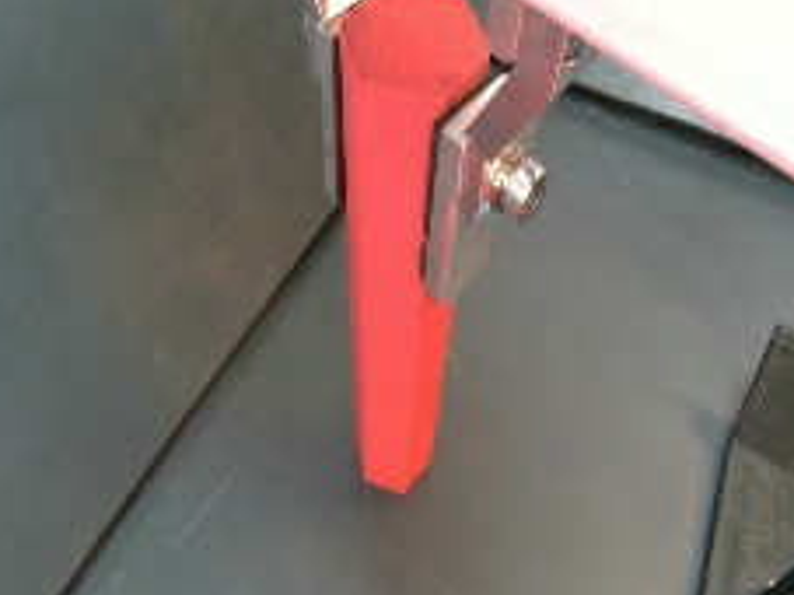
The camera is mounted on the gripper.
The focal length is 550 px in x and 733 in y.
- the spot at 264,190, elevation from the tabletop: 3.1cm
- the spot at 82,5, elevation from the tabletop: 10.1cm
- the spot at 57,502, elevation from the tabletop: 2.3cm
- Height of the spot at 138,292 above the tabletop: 4.1cm
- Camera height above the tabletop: 21.5cm
